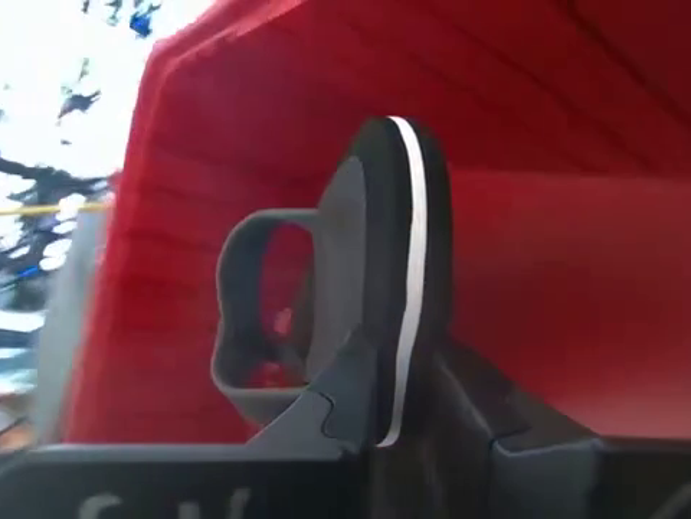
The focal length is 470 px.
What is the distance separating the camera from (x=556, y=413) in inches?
2.59

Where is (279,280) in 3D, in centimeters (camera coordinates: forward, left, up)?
(36.2, 5.0, -1.6)

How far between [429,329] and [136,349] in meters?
0.28

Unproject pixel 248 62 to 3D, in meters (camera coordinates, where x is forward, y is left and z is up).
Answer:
(0.246, 0.051, 0.104)

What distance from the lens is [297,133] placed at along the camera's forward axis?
311 mm

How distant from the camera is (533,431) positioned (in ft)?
0.20

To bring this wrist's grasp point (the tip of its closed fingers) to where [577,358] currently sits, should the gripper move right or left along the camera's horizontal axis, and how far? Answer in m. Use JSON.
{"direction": "right", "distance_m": 0.109}

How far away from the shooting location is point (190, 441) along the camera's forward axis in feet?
1.15

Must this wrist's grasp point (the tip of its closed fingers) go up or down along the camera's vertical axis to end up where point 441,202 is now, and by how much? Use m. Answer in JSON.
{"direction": "up", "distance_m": 0.031}

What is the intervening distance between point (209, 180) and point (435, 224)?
26.3cm

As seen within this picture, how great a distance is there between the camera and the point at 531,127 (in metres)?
0.22

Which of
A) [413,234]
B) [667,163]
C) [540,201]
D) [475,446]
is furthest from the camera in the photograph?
[540,201]

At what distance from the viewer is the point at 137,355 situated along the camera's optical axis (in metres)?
0.32

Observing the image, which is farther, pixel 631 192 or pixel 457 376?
pixel 631 192

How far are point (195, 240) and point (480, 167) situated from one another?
0.20m

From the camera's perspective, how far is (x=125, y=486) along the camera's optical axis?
3.6 cm

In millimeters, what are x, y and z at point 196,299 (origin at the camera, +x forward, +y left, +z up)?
(336, 107, -28)

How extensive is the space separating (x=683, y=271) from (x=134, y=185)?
31.1 centimetres

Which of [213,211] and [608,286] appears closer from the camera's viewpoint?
[608,286]

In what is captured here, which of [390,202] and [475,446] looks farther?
[390,202]

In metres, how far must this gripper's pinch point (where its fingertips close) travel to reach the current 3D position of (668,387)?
0.17

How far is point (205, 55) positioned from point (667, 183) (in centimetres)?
24.7

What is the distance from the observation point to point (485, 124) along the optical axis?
0.791 ft

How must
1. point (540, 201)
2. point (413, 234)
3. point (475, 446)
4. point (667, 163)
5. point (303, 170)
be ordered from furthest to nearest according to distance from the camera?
point (303, 170) → point (540, 201) → point (667, 163) → point (413, 234) → point (475, 446)

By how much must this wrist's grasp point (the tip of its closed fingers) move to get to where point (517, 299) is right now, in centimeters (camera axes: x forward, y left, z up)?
(16.9, -9.1, -0.5)

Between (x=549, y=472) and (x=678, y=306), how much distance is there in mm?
205

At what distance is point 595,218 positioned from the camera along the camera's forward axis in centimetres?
24.6
